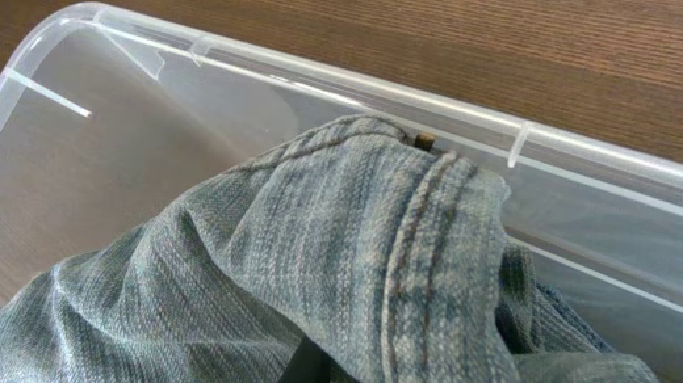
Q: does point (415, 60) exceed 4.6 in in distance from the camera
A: Yep
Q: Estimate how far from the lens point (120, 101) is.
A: 0.156 m
